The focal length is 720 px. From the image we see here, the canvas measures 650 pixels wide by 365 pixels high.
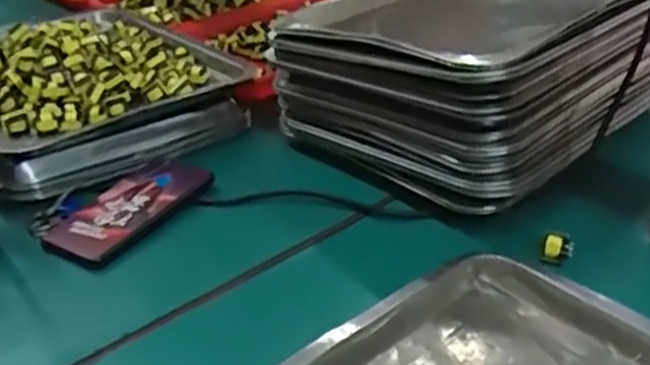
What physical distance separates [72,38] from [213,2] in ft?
1.271

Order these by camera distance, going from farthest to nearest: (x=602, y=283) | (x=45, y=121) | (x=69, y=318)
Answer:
(x=45, y=121)
(x=602, y=283)
(x=69, y=318)

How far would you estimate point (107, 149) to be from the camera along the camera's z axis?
73.3 cm

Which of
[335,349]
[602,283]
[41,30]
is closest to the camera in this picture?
[335,349]

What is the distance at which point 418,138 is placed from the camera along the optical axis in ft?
2.120

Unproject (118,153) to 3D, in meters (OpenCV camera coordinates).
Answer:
(-0.211, -0.030, 0.739)

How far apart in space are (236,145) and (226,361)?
33.7 cm

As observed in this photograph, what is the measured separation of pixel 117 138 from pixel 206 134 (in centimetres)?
10.3

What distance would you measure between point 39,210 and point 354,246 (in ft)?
0.985

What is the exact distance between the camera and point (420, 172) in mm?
651

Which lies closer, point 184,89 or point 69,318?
point 69,318

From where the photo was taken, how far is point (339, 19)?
31.66 inches

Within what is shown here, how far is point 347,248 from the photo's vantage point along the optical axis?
2.015 feet

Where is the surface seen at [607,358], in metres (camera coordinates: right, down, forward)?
(0.191, 0.119, 0.489)

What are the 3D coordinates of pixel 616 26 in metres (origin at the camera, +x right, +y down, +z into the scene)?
(0.257, -0.138, 0.629)

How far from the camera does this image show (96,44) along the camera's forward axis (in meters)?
0.836

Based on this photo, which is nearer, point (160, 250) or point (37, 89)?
point (160, 250)

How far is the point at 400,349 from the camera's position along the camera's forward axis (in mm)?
497

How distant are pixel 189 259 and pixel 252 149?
0.238m

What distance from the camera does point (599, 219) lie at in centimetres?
62.6

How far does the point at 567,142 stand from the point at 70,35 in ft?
1.858

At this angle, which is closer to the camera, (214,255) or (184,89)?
(214,255)

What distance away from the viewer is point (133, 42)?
95.1 cm
